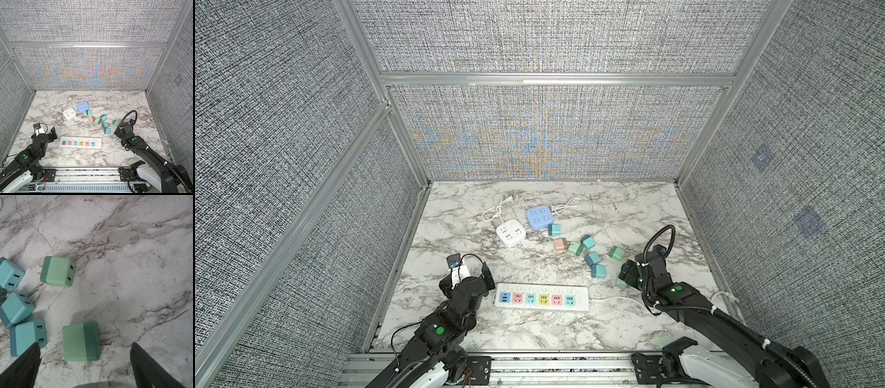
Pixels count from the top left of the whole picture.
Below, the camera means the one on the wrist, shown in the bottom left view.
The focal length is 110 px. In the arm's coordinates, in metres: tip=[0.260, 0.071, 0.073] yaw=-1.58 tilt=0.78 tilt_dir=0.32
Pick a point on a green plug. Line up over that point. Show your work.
Green plug: pixel (81, 341)
Going straight down, the gripper lands at: (94, 340)
Error right in the picture ≈ -0.016 m
Error up in the picture ≈ -0.001 m
Picture right, in the arm's axes = (cos(yaw), sin(yaw)) = (cos(-1.58), sin(-1.58)) = (-0.009, -1.000)
Picture up, in the arm's axes = (-sin(yaw), cos(yaw)) = (1.000, -0.009)
Move = error right × picture right + error up × picture up = -0.016 × (-0.009, -1.000) + (-0.001) × (1.000, -0.009) = (-0.001, 0.016) m
Goal = tip + move = (0.260, 0.071) + (-0.001, 0.016) = (0.259, 0.087) m
Length of the move = √((-0.001)² + 0.016²) = 0.016 m
Lined up before moving (within 0.02 m)? 0.016 < 0.02, so yes
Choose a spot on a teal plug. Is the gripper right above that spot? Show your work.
Teal plug: pixel (27, 337)
Going straight down, the gripper lands at: (94, 340)
Error right in the picture ≈ -0.097 m
Error up in the picture ≈ 0.000 m
Picture right, in the arm's axes = (cos(yaw), sin(yaw)) = (cos(-1.58), sin(-1.58)) = (-0.009, -1.000)
Picture up, in the arm's axes = (-sin(yaw), cos(yaw)) = (1.000, -0.009)
Move = error right × picture right + error up × picture up = -0.097 × (-0.009, -1.000) + 0.000 × (1.000, -0.009) = (0.001, 0.097) m
Goal = tip + move = (0.260, 0.071) + (0.001, 0.097) = (0.261, 0.168) m
Length of the move = √(0.001² + 0.097²) = 0.097 m
Lined up (within 0.02 m)? 0.097 ≥ 0.02, so no
